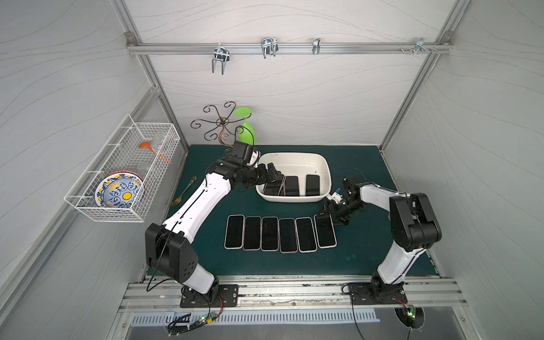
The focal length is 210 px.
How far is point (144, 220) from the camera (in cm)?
60.1
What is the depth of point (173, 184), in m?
1.134
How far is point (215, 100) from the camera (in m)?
1.029
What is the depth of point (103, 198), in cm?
59.5
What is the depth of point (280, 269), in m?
0.834
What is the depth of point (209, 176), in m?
0.549
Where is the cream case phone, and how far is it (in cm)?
(305, 229), 90.4 cm
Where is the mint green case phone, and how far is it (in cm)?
(269, 234), 89.0 cm
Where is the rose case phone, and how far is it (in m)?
(252, 225), 0.920 m
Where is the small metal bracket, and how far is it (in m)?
(316, 50), 0.796 m
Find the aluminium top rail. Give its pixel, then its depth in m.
(132, 46), 0.779 m
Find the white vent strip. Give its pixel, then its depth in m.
(327, 316), 0.711 m
